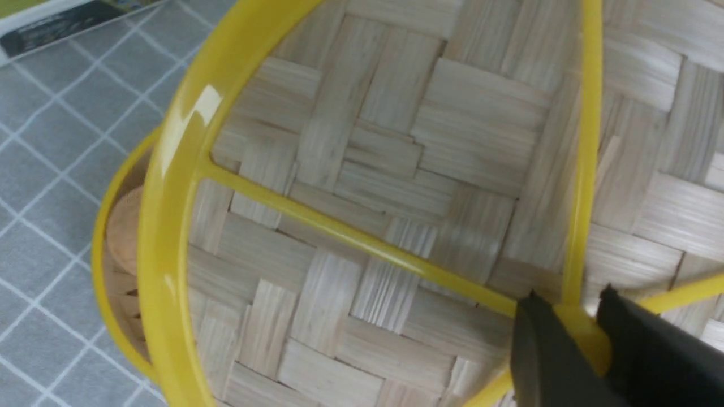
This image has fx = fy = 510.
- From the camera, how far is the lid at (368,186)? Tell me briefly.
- Roughly 14.3 cm from the viewpoint.
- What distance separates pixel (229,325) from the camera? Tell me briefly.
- About 15.3 cm from the camera.
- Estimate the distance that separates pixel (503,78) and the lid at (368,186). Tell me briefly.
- Somewhere around 4.7 cm.
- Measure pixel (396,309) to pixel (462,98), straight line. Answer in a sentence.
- It comes to 6.1 cm.
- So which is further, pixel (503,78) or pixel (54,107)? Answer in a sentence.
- Pixel (54,107) is more distant.
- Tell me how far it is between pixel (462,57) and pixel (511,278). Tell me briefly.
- Just about 6.1 cm.
